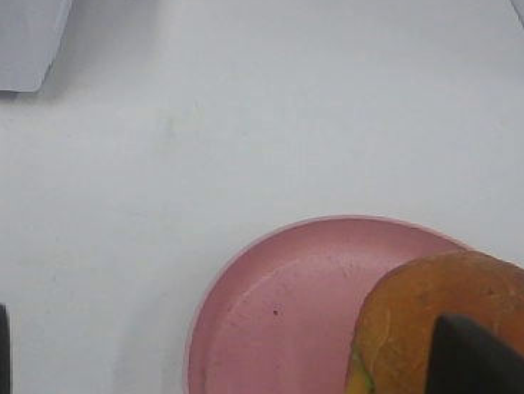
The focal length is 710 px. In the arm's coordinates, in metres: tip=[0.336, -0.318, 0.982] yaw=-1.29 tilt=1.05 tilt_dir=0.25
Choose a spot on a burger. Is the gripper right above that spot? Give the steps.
Burger: at (483, 297)
Where the gripper would land: below the picture
Error right in the picture ≈ 0.117 m
Error up in the picture ≈ 0.096 m
Picture right, in the arm's axes = (cos(yaw), sin(yaw)) = (cos(-1.29), sin(-1.29)) = (0.277, -0.961)
Picture up, in the arm's axes = (-sin(yaw), cos(yaw)) = (0.961, 0.277)
Move = error right × picture right + error up × picture up = 0.117 × (0.277, -0.961) + 0.096 × (0.961, 0.277) = (0.125, -0.086) m
New position = tip + move = (0.336, -0.318) + (0.125, -0.086) = (0.461, -0.404) m
Distance to move = √(0.125² + (-0.086)²) = 0.152 m
Lined up (within 0.02 m)? 0.152 ≥ 0.02, so no
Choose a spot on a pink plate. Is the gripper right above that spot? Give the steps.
Pink plate: at (264, 378)
Where the gripper would land: below the picture
Error right in the picture ≈ 0.036 m
Error up in the picture ≈ 0.099 m
Picture right, in the arm's axes = (cos(yaw), sin(yaw)) = (cos(-1.29), sin(-1.29)) = (0.277, -0.961)
Picture up, in the arm's axes = (-sin(yaw), cos(yaw)) = (0.961, 0.277)
Move = error right × picture right + error up × picture up = 0.036 × (0.277, -0.961) + 0.099 × (0.961, 0.277) = (0.105, -0.007) m
New position = tip + move = (0.336, -0.318) + (0.105, -0.007) = (0.441, -0.325) m
Distance to move = √(0.105² + (-0.007)²) = 0.105 m
Lined up (within 0.02 m)? 0.105 ≥ 0.02, so no
